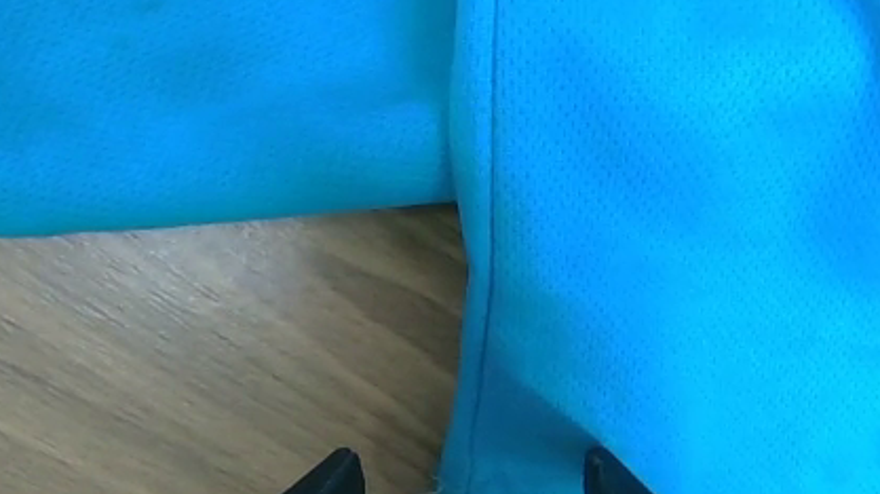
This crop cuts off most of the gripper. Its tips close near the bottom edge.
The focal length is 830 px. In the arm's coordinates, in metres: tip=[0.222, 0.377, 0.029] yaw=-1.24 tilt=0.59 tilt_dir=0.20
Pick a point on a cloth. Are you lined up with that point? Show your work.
Cloth: at (798, 129)
Going straight down, the gripper lands at: (466, 455)
Error right in the picture ≈ 0.053 m
Error up in the picture ≈ 0.059 m
Picture right, in the arm's axes = (cos(yaw), sin(yaw)) = (cos(-1.24), sin(-1.24)) = (0.325, -0.946)
Picture up, in the arm's axes = (-sin(yaw), cos(yaw)) = (0.946, 0.325)
Move = error right · picture right + error up · picture up = 0.053 · (0.325, -0.946) + 0.059 · (0.946, 0.325) = (0.073, -0.031) m
New position = tip + move = (0.222, 0.377) + (0.073, -0.031) = (0.295, 0.346) m
Length of the move = √(0.073² + (-0.031)²) = 0.079 m
Lined up (within 0.02 m)? 0.079 ≥ 0.02, so no
